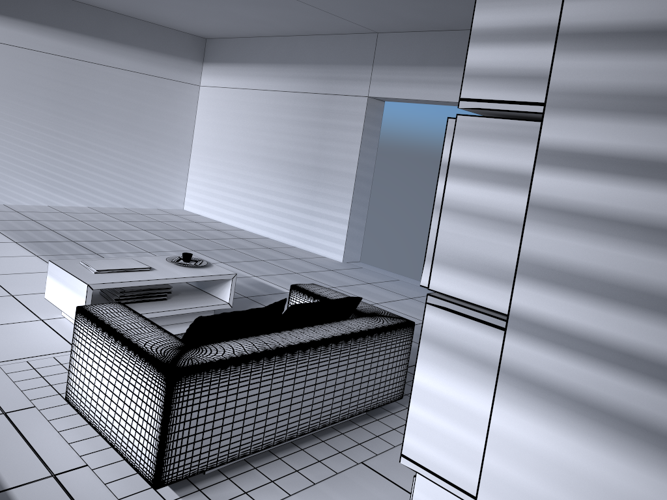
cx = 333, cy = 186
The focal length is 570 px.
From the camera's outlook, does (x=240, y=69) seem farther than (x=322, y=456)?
Yes

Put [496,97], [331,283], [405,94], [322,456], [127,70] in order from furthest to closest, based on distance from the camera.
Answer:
1. [127,70]
2. [405,94]
3. [331,283]
4. [322,456]
5. [496,97]

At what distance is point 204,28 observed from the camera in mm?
9145

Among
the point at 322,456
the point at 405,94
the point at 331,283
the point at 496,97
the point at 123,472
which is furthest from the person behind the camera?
the point at 405,94

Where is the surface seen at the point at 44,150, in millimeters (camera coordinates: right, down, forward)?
(-4239, -530, 8424)

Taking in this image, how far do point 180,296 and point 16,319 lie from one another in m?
1.14

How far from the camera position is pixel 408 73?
7.10 meters

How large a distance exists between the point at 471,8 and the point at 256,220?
4703 mm

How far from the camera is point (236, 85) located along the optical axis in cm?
944

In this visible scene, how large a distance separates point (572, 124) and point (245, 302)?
4541 millimetres

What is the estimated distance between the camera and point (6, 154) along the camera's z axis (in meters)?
8.07

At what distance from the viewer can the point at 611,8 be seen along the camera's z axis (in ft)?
2.99

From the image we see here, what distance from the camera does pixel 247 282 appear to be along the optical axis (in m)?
5.89

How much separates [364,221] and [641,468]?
7.01 meters

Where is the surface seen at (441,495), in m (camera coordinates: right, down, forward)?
(0.36, 1.02, 1.90)

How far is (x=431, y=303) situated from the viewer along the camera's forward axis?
52.0 inches

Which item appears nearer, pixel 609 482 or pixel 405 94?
pixel 609 482

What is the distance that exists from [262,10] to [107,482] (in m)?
5.89

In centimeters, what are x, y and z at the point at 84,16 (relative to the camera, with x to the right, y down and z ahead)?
(-371, -252, 854)

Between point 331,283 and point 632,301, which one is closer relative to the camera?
point 632,301

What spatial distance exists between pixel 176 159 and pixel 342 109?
3.68 m

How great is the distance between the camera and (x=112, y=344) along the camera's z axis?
8.27 feet

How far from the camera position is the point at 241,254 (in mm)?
7177
